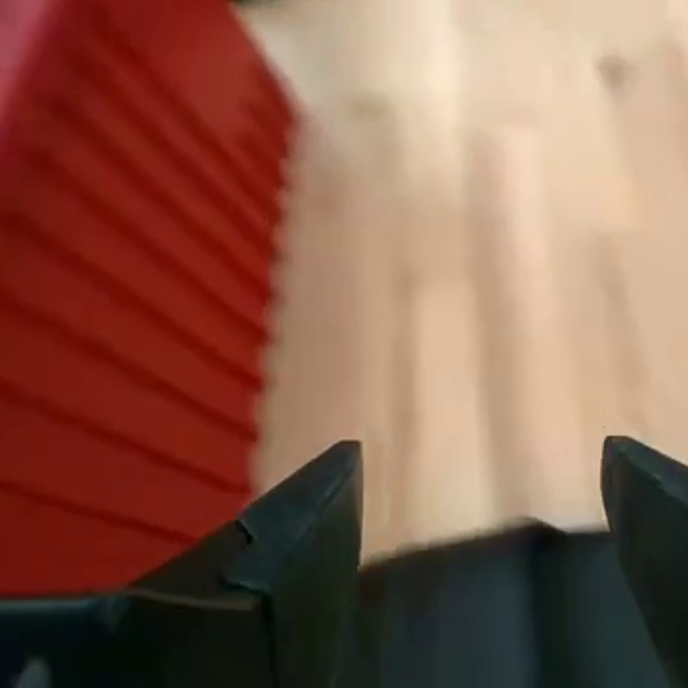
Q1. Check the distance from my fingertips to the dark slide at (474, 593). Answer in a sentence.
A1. Distance from the claw tips to the dark slide at (474, 593) is estimated at 0.148 m.

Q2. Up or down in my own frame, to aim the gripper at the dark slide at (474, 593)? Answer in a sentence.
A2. In the gripper's frame, the vertical direction toward the dark slide at (474, 593) is down.

